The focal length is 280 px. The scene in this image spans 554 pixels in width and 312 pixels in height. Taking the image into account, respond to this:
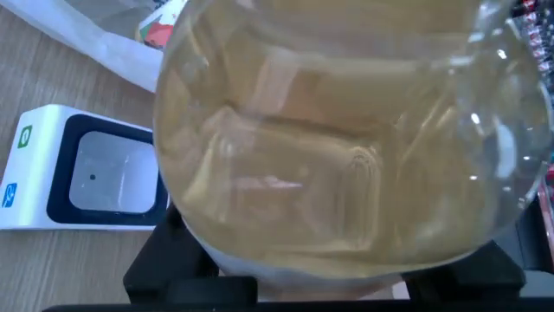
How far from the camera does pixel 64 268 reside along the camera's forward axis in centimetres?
24.9

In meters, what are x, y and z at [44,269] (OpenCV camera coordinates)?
(-0.197, 0.098, 0.237)

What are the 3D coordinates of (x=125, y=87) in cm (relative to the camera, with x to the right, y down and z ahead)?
(-16.5, -7.4, 30.9)

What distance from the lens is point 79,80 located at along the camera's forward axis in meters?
0.270

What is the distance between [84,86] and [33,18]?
0.209 ft

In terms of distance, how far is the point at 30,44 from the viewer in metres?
0.241

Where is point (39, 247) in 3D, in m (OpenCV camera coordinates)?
(-0.199, 0.079, 0.235)

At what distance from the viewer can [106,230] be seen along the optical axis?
0.275m

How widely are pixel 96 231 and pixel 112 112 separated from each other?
122mm

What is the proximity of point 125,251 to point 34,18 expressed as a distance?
230mm

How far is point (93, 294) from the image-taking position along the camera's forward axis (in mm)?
266

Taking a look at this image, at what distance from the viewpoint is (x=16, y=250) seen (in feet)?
0.729

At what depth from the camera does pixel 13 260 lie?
0.725ft

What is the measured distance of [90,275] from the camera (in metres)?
0.265

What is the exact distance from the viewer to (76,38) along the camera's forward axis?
264 millimetres
